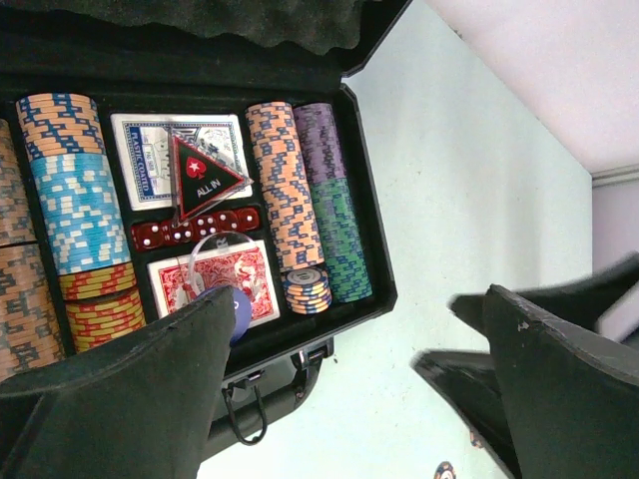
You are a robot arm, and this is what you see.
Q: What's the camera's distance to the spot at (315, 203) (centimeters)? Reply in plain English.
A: The range from the camera to the spot at (315, 203) is 38.2 cm.
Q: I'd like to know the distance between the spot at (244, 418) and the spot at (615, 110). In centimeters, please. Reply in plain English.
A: A straight line from the spot at (244, 418) to the spot at (615, 110) would be 78.4 cm long.
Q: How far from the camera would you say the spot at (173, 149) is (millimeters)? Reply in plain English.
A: Measured from the camera, the spot at (173, 149) is 309 mm away.
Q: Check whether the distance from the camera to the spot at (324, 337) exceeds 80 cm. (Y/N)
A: N
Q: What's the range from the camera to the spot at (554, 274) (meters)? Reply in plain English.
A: Seen from the camera, the spot at (554, 274) lies at a depth of 0.739 m.
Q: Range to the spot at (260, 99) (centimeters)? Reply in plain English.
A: In this image, the depth of the spot at (260, 99) is roughly 34.9 cm.
